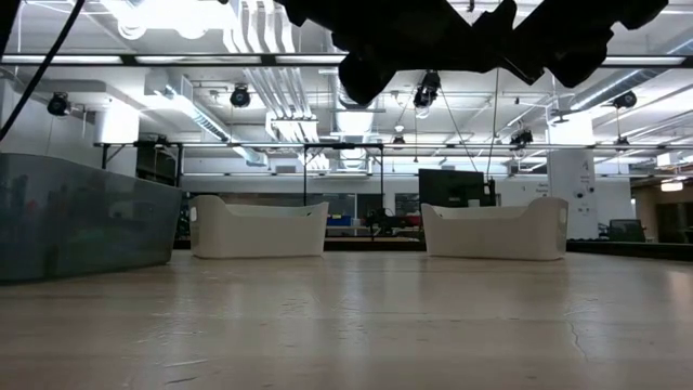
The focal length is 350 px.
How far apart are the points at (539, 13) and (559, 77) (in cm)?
11.2
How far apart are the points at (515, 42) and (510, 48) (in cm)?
0.5
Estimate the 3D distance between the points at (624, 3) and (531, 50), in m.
0.055
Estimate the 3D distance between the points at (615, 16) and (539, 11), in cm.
4.6
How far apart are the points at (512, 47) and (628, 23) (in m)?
0.101
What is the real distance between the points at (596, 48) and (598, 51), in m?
0.006
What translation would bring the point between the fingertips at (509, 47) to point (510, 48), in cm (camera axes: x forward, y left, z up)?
-0.2, 0.0, -0.2
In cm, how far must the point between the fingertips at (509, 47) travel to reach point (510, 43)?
0.5
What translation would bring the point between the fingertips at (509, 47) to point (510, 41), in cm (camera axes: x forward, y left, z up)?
-0.5, 0.1, 0.2
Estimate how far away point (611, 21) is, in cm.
23.4
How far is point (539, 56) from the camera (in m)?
0.339
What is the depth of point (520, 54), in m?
0.255
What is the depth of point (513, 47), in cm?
24.6
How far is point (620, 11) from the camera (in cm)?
22.6
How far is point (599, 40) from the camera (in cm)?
25.4
